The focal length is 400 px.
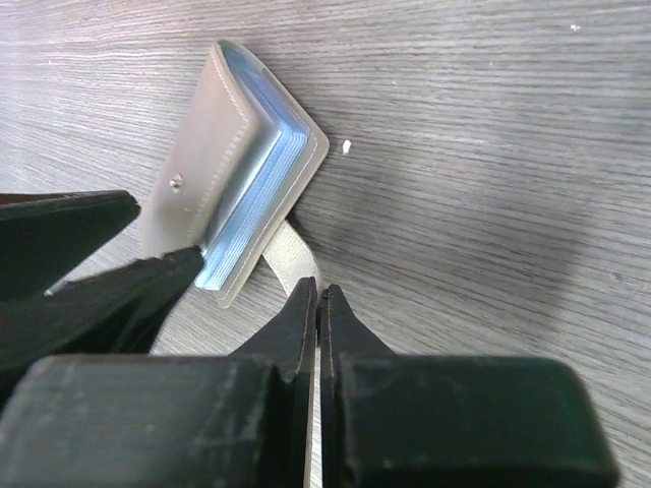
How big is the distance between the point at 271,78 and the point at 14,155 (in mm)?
385

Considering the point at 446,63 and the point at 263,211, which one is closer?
the point at 446,63

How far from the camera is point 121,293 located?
12.7cm

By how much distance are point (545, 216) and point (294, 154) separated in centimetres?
9.0

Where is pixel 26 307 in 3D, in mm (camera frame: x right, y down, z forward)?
(-79, 17, 104)

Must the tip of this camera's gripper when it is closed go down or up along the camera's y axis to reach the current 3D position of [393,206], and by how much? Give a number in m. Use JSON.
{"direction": "up", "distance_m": 0.032}

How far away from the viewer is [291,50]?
0.170 meters

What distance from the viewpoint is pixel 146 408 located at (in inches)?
1.26

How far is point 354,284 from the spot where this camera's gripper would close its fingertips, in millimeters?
21

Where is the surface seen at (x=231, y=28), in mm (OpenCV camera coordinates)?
(-46, -104, 191)

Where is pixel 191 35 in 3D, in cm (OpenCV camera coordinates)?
(-7.2, -11.1, 21.0)

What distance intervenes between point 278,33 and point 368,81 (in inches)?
2.14

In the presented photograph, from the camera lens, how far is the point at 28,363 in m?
0.089

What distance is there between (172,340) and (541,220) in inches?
9.07

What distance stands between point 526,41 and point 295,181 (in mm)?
92

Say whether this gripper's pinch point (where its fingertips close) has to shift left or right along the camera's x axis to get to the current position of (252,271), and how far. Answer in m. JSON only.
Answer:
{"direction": "left", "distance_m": 0.035}

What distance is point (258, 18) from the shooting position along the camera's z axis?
0.180m

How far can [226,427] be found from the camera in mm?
32

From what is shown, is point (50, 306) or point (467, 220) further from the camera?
point (467, 220)

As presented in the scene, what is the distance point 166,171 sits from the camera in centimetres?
18.6

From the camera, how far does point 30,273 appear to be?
15.6 centimetres

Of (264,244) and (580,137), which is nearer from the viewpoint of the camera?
(580,137)

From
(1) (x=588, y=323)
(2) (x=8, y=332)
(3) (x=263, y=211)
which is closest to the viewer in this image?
(2) (x=8, y=332)

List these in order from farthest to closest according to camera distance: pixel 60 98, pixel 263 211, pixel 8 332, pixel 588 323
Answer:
pixel 60 98, pixel 263 211, pixel 588 323, pixel 8 332

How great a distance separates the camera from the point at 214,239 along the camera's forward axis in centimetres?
17.3

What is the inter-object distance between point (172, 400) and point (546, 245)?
0.387 feet

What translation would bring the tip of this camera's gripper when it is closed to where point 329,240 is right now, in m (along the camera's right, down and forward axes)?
(0.004, -0.019, 0.021)
